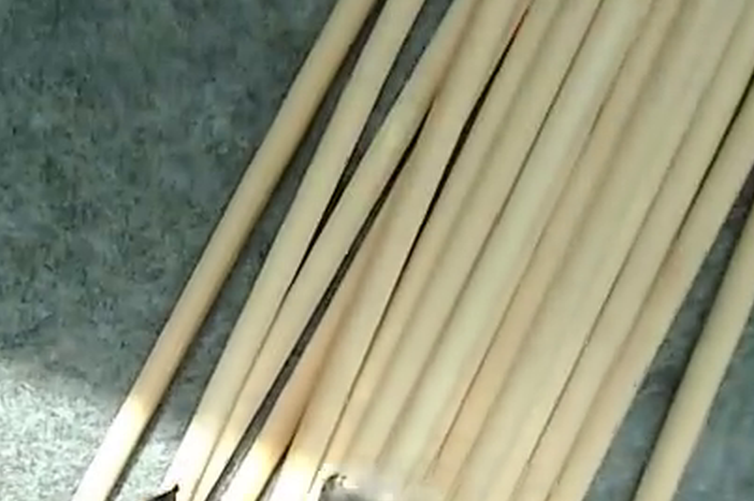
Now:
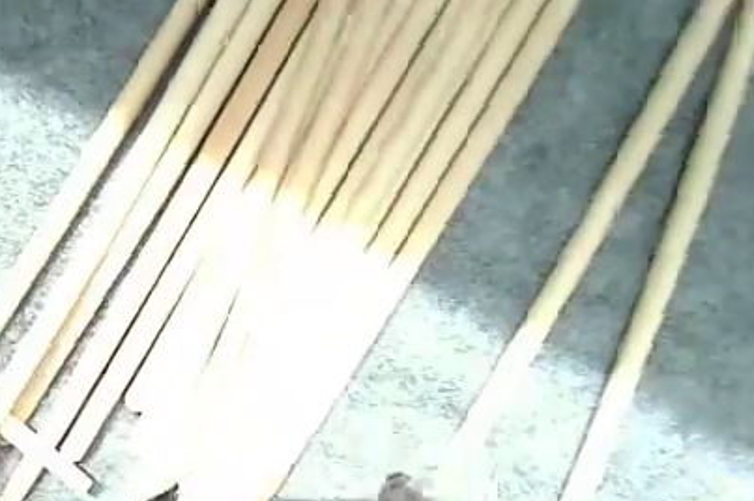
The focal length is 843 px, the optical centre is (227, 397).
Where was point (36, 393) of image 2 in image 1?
out of view
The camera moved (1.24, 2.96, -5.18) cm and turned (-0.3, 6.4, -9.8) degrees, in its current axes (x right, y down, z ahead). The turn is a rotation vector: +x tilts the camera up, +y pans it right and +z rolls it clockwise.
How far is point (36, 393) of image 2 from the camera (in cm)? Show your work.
Same point in image 1: out of view, so can't triangulate
Depth ≈ 23.4 cm
